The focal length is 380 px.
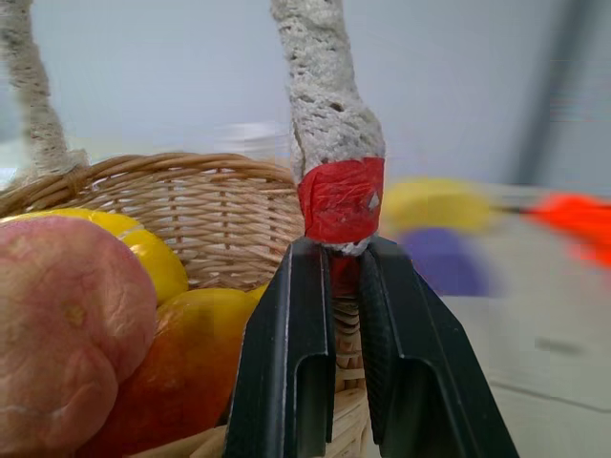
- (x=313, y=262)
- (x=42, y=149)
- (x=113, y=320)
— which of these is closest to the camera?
(x=313, y=262)

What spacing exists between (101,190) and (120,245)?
12.1 centimetres

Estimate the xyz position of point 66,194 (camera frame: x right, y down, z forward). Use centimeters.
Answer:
(-13.6, -2.0, 21.7)

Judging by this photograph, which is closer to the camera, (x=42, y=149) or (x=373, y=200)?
(x=373, y=200)

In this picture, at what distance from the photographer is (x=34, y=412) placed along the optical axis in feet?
0.28

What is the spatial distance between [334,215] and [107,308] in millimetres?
81

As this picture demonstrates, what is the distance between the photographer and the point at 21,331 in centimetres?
9.4

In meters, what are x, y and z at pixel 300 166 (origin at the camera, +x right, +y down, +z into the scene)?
(0.000, -0.013, 0.081)

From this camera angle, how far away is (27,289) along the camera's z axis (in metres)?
0.10

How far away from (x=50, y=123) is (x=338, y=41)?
0.21 m

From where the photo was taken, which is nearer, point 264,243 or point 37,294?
point 37,294

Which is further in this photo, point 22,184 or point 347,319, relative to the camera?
point 22,184

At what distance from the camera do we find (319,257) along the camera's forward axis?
0.257 feet

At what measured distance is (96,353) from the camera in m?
0.10

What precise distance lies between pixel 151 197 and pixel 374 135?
0.633 feet

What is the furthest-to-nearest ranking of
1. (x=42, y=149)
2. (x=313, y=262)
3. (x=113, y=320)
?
(x=42, y=149) > (x=113, y=320) > (x=313, y=262)

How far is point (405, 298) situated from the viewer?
0.223 ft

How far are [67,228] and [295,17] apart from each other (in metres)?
0.10

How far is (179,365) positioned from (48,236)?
60mm

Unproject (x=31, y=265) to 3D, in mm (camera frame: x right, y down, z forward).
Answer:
(-75, 10, 104)

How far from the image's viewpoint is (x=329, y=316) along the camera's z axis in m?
0.07

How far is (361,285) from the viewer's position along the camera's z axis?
80mm

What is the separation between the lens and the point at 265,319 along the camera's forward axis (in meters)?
0.07
